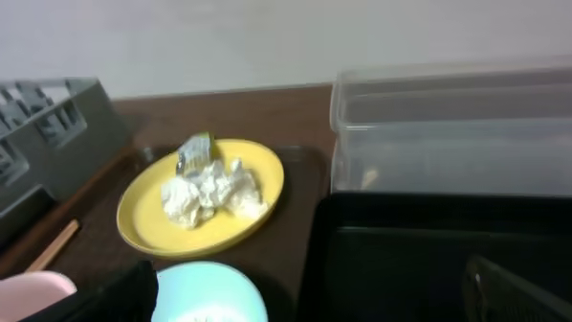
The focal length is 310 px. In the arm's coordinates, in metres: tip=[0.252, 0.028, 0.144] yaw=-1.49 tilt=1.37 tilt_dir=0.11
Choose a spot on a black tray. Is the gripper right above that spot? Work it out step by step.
Black tray: pixel (394, 242)
Spot straight below the gripper: below the image
Error right in the image ≈ 0.063 m
Error up in the image ≈ 0.136 m
Image right, in the arm's axes = (cos(yaw), sin(yaw)) = (cos(-1.49), sin(-1.49)) = (0.081, -0.997)
Image up, in the arm's axes = (-sin(yaw), cos(yaw)) = (0.997, 0.081)
Move = error right * image right + error up * image up = 0.063 * (0.081, -0.997) + 0.136 * (0.997, 0.081) = (0.141, -0.052) m
Target = tip + move = (0.252, 0.028) + (0.141, -0.052) = (0.393, -0.024) m
Length of the move = sqrt(0.141^2 + (-0.052)^2) = 0.150 m
Lined up (within 0.02 m)? 0.150 >= 0.02, so no
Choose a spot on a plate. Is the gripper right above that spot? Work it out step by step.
Plate: pixel (149, 233)
Spot straight below the gripper: below the image
Error right in the image ≈ -0.184 m
Error up in the image ≈ 0.166 m
Image right, in the arm's axes = (cos(yaw), sin(yaw)) = (cos(-1.49), sin(-1.49)) = (0.081, -0.997)
Image up, in the arm's axes = (-sin(yaw), cos(yaw)) = (0.997, 0.081)
Move = error right * image right + error up * image up = -0.184 * (0.081, -0.997) + 0.166 * (0.997, 0.081) = (0.151, 0.197) m
Target = tip + move = (0.252, 0.028) + (0.151, 0.197) = (0.403, 0.225) m
Length of the move = sqrt(0.151^2 + 0.197^2) = 0.248 m
Lined up (within 0.02 m)? 0.248 >= 0.02, so no
